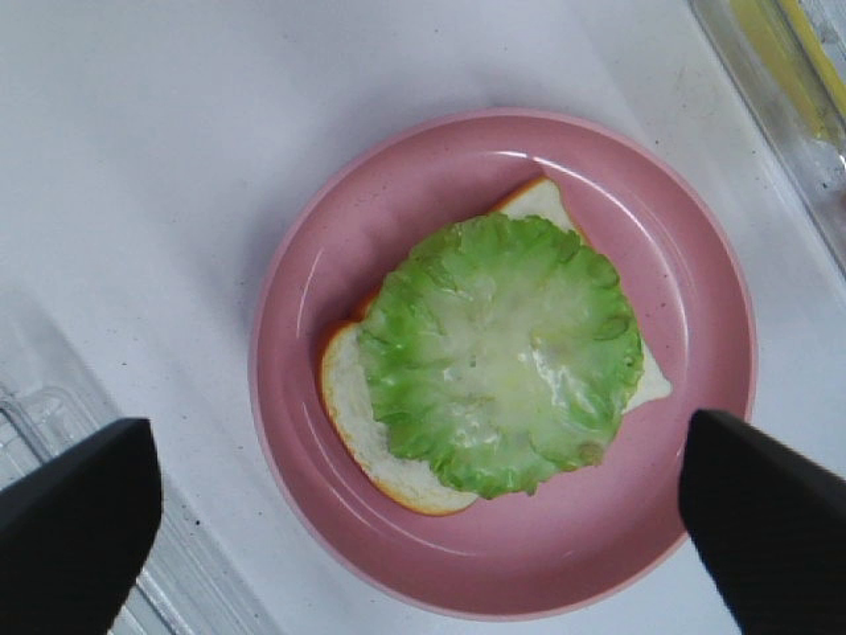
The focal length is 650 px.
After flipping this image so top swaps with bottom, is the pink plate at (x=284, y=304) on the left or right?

left

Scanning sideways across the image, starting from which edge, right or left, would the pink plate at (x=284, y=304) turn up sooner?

left

